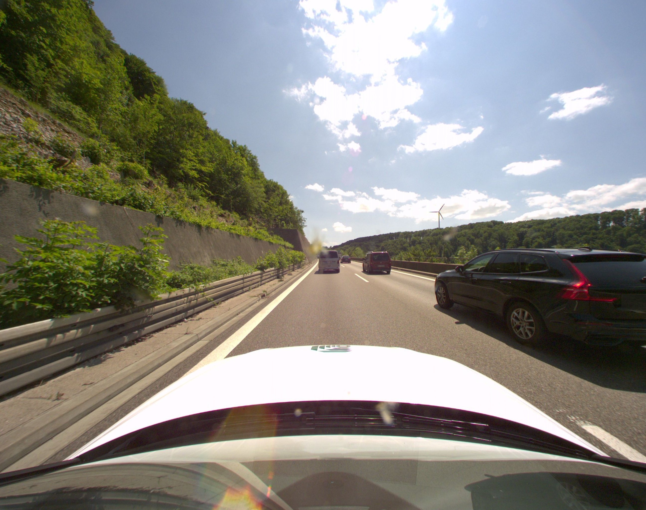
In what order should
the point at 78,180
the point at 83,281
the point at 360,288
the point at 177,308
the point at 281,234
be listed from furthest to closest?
the point at 281,234, the point at 360,288, the point at 78,180, the point at 177,308, the point at 83,281

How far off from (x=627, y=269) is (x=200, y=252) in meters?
11.2

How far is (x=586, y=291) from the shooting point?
315cm

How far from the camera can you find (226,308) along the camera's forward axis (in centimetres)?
655

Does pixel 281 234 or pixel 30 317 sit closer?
pixel 30 317

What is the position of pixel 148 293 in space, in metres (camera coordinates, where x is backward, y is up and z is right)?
(-4.16, -0.68, -3.08)

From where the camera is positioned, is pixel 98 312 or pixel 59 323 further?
pixel 98 312

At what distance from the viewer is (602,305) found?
9.70 feet

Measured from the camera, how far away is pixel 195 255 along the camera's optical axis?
30.3 ft

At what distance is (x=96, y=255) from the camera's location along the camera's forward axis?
3556mm

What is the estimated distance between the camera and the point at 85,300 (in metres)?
3.17

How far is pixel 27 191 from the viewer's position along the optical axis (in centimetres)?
437

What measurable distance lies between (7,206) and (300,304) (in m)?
6.19

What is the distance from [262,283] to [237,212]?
29865mm

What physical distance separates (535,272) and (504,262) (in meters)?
0.76

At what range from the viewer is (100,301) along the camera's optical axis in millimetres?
3392

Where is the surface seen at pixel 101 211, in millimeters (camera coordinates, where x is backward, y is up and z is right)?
(-5792, 1004, -5415)

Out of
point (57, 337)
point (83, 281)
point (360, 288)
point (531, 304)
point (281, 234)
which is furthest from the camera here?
point (281, 234)

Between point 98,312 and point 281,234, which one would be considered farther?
point 281,234

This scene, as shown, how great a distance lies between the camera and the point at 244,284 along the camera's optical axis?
29.8ft

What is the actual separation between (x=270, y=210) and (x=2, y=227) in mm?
49853

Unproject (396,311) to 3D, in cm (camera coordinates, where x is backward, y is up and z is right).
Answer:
(-657, -155, 188)

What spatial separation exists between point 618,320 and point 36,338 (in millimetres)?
6677
